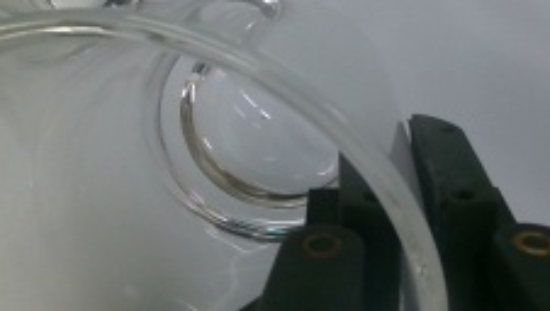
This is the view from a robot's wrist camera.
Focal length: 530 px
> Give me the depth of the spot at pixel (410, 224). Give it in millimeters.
81 millimeters
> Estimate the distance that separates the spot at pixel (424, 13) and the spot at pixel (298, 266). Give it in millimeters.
158 millimeters
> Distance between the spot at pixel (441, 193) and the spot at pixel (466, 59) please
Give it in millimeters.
127 millimeters
